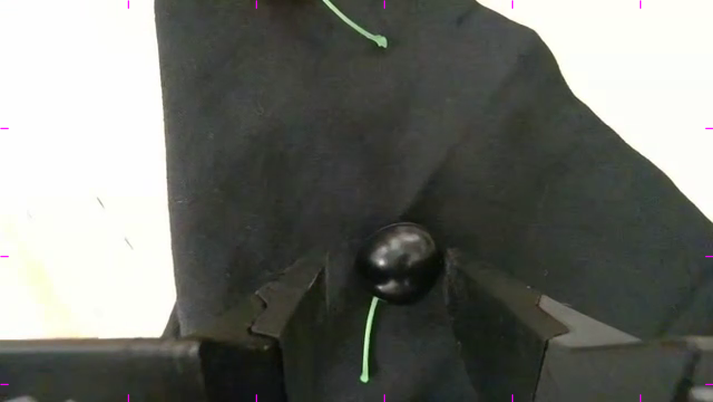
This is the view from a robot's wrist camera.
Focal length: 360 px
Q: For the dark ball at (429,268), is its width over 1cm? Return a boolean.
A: True
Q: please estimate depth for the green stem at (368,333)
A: The camera is 12cm from the green stem at (368,333).
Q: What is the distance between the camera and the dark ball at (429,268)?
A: 11cm from the camera.
